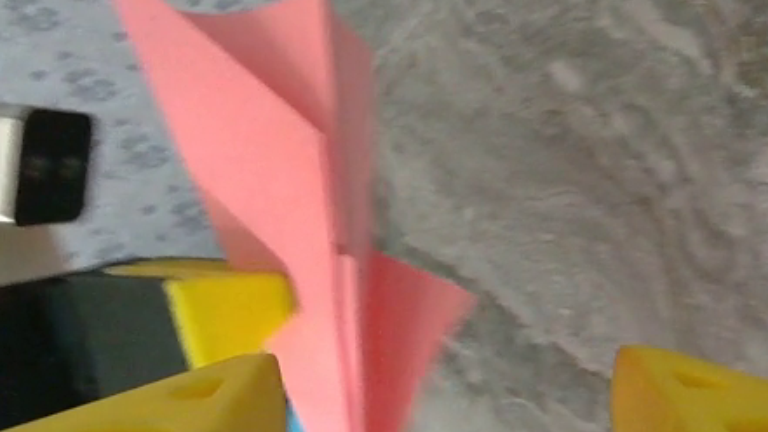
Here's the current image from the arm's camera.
jaw tip to the pink paper plane distance (meters) ... 0.163
